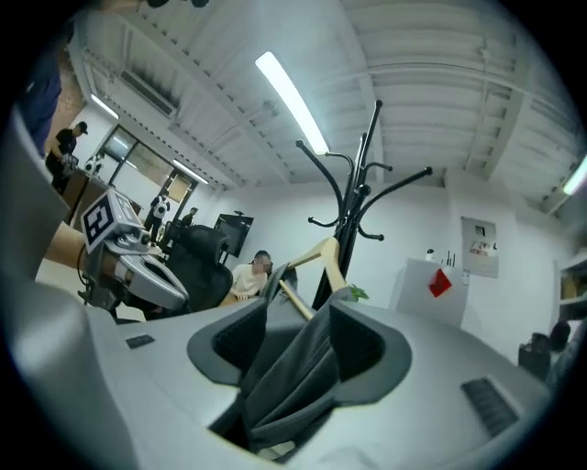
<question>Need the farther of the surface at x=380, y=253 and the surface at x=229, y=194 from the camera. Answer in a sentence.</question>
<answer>The surface at x=229, y=194 is further.</answer>
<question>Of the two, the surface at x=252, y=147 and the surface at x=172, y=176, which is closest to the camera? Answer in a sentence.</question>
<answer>That's the surface at x=252, y=147.</answer>
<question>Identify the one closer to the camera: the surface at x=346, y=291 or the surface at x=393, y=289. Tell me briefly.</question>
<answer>the surface at x=346, y=291</answer>
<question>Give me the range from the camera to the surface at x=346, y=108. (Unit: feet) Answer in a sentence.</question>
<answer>Its depth is about 3.8 ft.</answer>
